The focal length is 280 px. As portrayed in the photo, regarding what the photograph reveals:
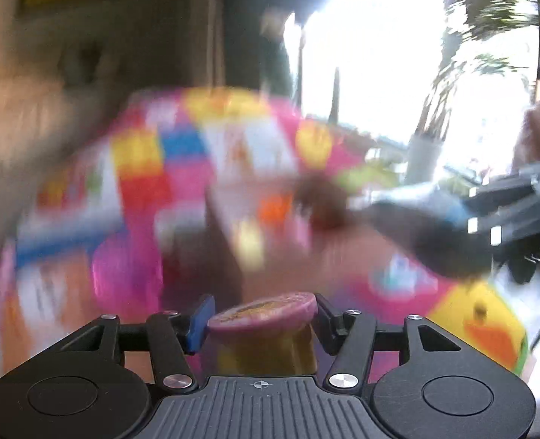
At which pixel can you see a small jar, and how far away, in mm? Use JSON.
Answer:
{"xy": [265, 342], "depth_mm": 114}

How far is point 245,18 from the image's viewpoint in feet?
3.220

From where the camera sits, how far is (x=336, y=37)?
2435mm

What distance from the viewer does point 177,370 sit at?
6.3 cm

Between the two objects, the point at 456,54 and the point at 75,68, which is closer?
the point at 75,68

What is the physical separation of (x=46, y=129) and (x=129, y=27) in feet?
2.030

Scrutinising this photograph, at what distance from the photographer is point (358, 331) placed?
8.6 centimetres

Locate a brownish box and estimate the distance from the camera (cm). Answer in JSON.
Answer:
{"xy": [222, 224], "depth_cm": 30.2}

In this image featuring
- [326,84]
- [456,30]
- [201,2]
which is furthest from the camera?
[326,84]

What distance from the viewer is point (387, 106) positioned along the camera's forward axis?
91.25 inches

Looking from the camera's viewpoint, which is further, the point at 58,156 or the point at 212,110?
the point at 58,156

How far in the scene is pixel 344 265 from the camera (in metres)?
0.297

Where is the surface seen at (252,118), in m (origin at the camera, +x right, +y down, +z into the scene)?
(-0.042, -0.249, 0.659)

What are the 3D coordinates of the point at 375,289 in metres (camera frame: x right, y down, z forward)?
(0.126, 0.082, 0.312)

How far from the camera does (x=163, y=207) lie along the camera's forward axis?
1.490ft

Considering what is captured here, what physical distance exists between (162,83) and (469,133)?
76.84 inches

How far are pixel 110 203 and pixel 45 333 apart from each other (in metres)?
0.261

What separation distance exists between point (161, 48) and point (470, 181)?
2008 mm

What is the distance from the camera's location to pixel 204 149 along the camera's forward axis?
0.563m
